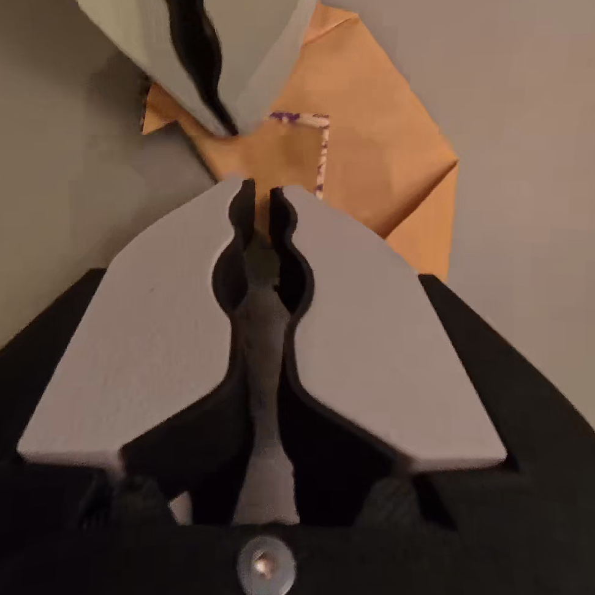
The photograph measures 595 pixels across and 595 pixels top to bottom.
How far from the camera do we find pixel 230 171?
5.51 inches

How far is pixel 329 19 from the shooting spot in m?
0.148

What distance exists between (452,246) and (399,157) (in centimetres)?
3.4

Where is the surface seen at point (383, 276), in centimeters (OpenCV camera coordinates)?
(1.6, -0.5, 9.5)

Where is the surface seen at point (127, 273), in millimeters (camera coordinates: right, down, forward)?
(-32, -5, 91)

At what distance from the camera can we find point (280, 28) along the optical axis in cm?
9.9

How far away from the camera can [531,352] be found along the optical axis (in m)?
0.178

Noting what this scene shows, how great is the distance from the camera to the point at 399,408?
0.073 m

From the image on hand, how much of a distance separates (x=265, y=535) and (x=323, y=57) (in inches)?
5.42

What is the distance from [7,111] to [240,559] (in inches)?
4.87

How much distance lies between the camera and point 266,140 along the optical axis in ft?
0.470

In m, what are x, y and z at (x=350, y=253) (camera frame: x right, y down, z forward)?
(0.010, -0.010, 0.100)

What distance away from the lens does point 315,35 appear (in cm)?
14.6

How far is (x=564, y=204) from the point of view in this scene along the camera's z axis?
181 millimetres

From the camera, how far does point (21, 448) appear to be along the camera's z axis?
0.065 meters
